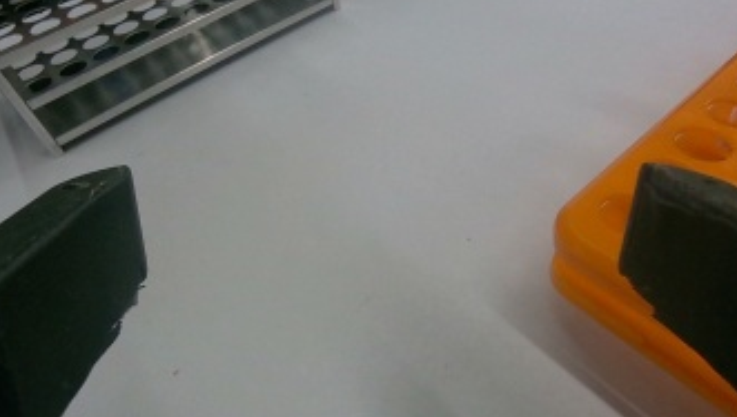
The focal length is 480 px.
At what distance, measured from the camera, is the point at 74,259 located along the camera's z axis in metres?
0.07

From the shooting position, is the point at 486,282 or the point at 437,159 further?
the point at 437,159

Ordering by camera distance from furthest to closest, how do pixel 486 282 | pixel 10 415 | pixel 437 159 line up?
pixel 437 159 > pixel 486 282 > pixel 10 415

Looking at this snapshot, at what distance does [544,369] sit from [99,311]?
15.4 cm

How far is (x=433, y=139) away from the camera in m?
0.27

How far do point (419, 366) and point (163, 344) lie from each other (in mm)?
110

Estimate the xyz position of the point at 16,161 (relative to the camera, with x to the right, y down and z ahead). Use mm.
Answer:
(-240, -32, 315)

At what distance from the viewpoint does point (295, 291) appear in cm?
21.6

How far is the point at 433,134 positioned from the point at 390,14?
0.494ft

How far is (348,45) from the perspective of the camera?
35.0 cm

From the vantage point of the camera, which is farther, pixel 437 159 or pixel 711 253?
pixel 437 159

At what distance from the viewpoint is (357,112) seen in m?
0.30

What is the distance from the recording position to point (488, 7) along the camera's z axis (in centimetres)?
35.7

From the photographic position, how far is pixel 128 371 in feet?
0.66

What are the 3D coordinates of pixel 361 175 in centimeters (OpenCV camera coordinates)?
(-0.4, -1.8, 25.8)

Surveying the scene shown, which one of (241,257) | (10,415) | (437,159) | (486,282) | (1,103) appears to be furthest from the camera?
(1,103)

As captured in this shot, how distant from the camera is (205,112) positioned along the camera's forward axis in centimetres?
32.0

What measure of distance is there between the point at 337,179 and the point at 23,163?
8.79 inches

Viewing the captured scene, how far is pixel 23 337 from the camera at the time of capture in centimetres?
5.9

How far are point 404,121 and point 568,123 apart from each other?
0.293 ft

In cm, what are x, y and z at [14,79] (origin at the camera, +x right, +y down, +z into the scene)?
(-21.8, -7.9, 28.1)

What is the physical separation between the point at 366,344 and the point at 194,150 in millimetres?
172

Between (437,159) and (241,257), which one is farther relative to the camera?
(437,159)
